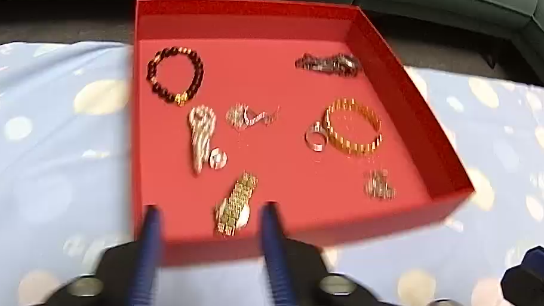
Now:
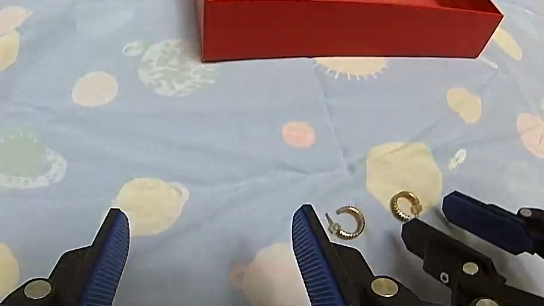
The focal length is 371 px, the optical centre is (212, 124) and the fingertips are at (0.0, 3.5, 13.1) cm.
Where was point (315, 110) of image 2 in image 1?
out of view
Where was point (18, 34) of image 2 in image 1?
out of view
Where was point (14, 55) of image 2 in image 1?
out of view
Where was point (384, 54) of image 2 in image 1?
[339, 242]
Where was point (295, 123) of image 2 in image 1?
out of view
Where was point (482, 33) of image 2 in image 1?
[449, 205]
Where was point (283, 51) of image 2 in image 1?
[227, 254]
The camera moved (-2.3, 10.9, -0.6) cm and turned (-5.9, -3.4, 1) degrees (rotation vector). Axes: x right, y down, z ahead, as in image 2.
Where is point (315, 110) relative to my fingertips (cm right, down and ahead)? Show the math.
Match in image 1: out of view, so can't triangulate
Estimated depth ≈ 21.8 cm
Right of the camera = (x - centre x) × depth / focal length = (315 - 212) × 21.8 / 371 = 6.1 cm
Down from the camera = (y - centre y) × depth / focal length = (110 - 124) × 21.8 / 371 = -0.8 cm
From the fingertips = (right, down, depth) - fingertips = (6.1, -0.8, 21.8) - (0.0, 3.5, 13.1) = (6.1, -4.3, 8.7) cm
If I closed now, would that point be between the fingertips? no
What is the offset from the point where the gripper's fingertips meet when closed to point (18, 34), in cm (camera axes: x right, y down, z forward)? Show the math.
Match in image 1: out of view, so can't triangulate
Estimated depth ≈ 22.9 cm
Right of the camera ≈ -13.6 cm
Down from the camera ≈ -6.3 cm
From the fingertips = (right, down, depth) - fingertips = (-13.6, -6.3, 22.9) - (0.0, 3.5, 13.1) = (-13.6, -9.8, 9.8) cm
If I closed now, would that point be between the fingertips? no
